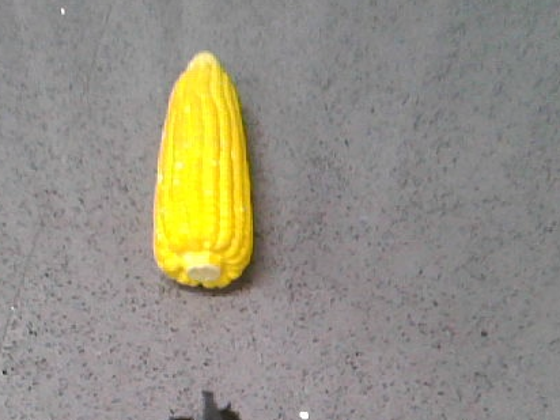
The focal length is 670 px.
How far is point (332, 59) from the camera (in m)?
0.479
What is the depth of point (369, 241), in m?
0.373
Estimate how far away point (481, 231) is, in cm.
37.6
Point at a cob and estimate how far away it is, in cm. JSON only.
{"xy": [203, 211], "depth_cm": 32.8}
